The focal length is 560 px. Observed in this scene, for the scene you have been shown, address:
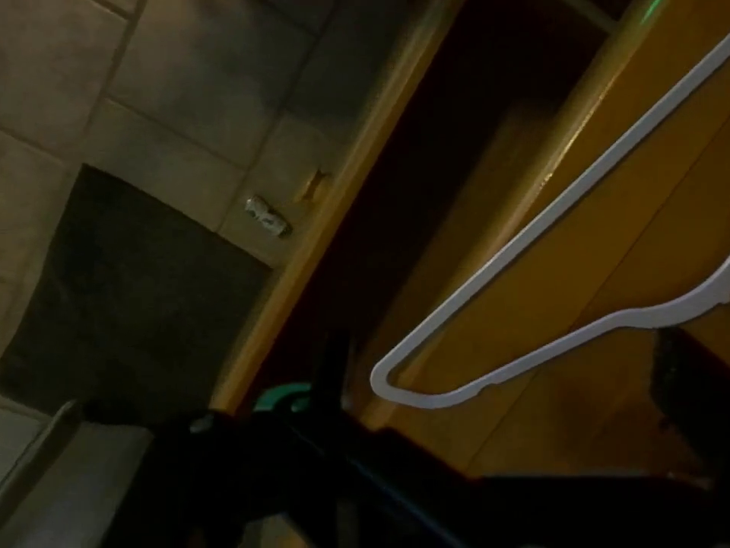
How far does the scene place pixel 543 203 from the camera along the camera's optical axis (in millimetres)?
359

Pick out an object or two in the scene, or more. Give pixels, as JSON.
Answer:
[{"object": "hanger", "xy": [578, 186]}]

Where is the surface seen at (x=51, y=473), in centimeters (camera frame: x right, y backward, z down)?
(-74.3, -137.6, 47.6)

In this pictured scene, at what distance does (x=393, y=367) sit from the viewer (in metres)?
0.40

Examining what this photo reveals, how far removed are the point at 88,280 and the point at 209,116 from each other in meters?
0.51

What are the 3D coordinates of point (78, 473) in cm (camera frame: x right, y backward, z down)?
(-68.8, -139.2, 48.1)

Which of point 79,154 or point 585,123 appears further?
point 79,154

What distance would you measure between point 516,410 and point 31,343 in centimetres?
141.3

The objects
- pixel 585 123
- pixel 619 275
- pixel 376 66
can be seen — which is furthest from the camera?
pixel 376 66

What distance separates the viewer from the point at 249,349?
0.52 m

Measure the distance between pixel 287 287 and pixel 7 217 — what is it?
1125mm

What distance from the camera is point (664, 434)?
44.0cm

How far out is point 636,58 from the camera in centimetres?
33.2

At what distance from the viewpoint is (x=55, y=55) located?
3.873 feet

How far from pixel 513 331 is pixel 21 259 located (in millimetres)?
1333

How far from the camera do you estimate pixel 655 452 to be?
446 mm

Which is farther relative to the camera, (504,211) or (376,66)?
(376,66)

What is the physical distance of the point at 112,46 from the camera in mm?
1169
